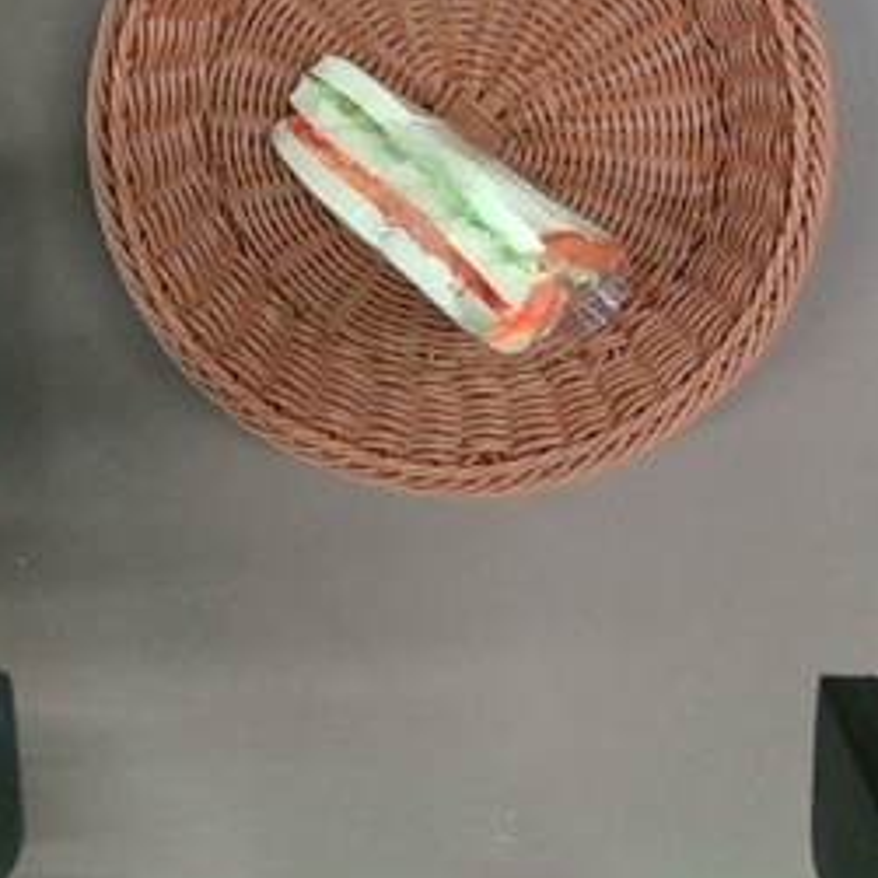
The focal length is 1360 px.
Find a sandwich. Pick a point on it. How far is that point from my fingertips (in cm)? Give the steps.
Where the fingertips would meet: at (426, 697), depth: about 16.3 cm
Sandwich: at (445, 201), depth: about 49.7 cm
Ahead = object depth - fingertip depth = 49.7 - 16.3 = 33.4 cm
Right of the fingertips: about -1.8 cm
Down from the fingertips: about -7.5 cm
Straight-line distance = sqrt(ahead^2 + right^2 + down^2) = sqrt(33.4^2 + (-1.8)^2 + (-7.5)^2) = 34.3 cm
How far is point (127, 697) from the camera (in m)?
0.671
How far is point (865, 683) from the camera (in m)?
0.143
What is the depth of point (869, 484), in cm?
63.3
